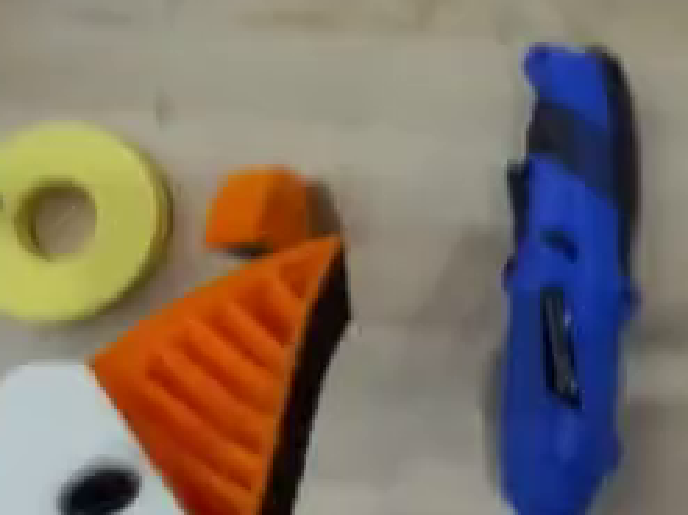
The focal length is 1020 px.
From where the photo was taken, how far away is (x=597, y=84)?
0.421 meters

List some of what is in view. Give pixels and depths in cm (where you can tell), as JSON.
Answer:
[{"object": "screwdriver", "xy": [564, 302], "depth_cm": 40.6}, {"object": "yellow ring", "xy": [59, 221]}]

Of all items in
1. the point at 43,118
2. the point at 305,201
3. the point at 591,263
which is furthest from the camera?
the point at 43,118

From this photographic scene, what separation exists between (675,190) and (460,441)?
14.8 centimetres

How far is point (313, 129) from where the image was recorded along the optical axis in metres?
0.482

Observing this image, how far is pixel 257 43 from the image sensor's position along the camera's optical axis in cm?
49.4

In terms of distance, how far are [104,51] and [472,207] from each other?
0.190m

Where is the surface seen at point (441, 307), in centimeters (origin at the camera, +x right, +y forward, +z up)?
(4.4, 45.9, -2.3)

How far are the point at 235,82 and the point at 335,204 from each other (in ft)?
0.251

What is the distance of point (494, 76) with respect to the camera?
469mm

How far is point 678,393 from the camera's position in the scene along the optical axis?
1.420ft

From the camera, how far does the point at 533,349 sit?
1.338ft

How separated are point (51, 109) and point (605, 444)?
298mm

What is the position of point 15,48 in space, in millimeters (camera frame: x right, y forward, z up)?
(-152, 517, 100)

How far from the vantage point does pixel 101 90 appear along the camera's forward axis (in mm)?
505

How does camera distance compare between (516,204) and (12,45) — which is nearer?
(516,204)

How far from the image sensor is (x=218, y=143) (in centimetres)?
49.0
